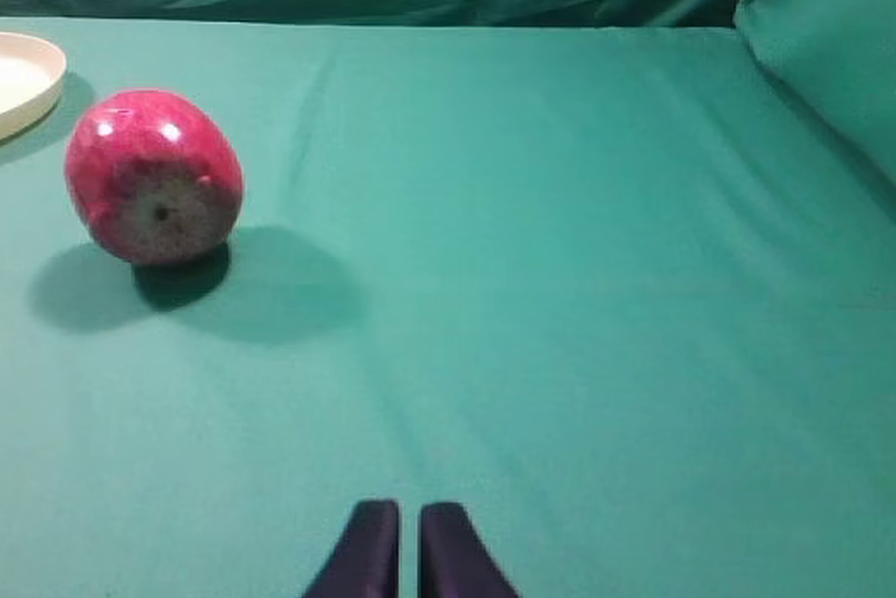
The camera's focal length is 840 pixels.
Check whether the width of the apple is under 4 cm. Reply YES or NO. NO
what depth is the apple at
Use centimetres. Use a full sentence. In camera coordinates, the apple has a depth of 36.3 cm.
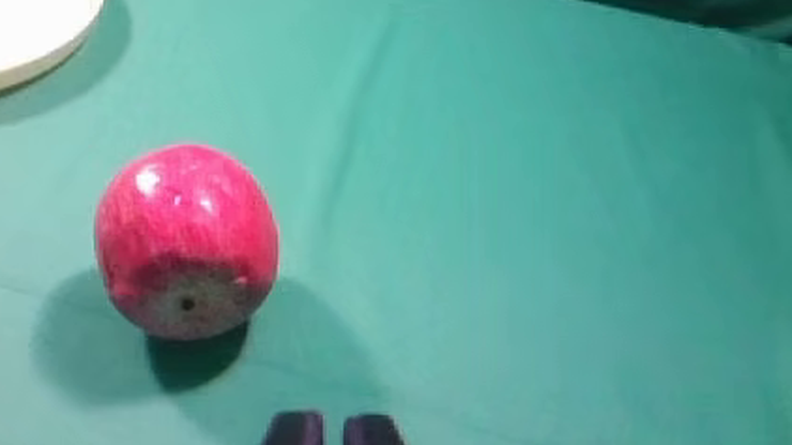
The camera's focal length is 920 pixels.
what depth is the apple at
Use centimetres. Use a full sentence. In camera coordinates, the apple has a depth of 35.9 cm.
